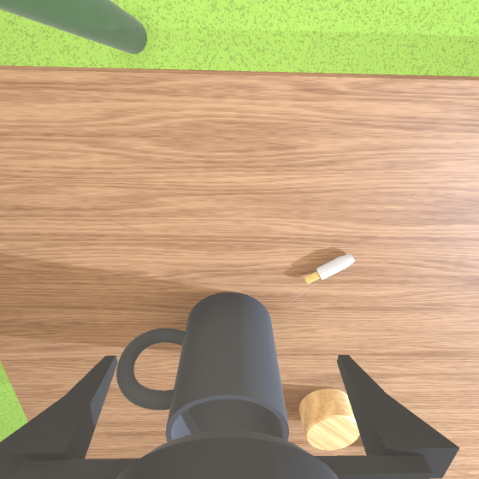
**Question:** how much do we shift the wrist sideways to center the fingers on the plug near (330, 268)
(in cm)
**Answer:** 6.9 centimeters to the right.

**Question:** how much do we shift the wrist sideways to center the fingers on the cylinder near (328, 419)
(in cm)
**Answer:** 8.0 centimeters to the right.

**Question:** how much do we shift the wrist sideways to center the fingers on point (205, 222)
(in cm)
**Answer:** 1.5 centimeters to the left.

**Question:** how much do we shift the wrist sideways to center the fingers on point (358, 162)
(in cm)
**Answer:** 8.0 centimeters to the right.

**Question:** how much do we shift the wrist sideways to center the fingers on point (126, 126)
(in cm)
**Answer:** 5.8 centimeters to the left.

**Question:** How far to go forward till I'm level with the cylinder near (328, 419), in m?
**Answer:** 0.058 meters.

